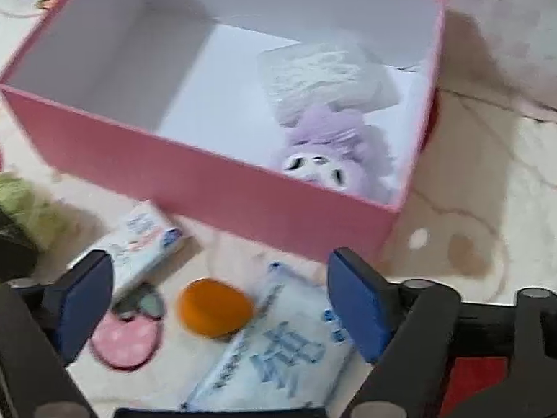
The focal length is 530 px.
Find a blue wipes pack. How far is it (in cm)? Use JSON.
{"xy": [287, 357], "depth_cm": 32.8}
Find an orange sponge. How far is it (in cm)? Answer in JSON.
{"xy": [211, 305], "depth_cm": 33.9}
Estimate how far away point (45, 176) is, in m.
0.45
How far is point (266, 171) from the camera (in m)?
0.30
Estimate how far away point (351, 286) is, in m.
0.12
